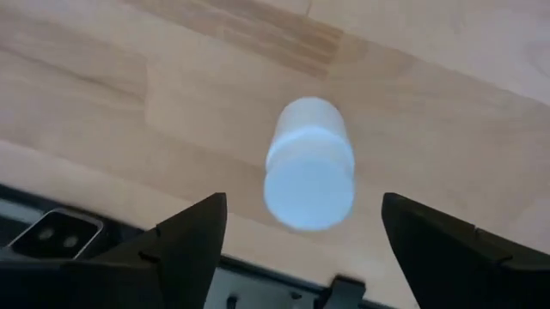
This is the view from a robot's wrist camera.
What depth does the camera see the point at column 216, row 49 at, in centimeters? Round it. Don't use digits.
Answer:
Fifteen centimetres
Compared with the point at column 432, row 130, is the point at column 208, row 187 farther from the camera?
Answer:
Yes
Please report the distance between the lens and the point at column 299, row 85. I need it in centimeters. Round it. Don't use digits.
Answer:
Sixteen centimetres
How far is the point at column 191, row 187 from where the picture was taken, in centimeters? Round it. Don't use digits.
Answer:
Twenty centimetres
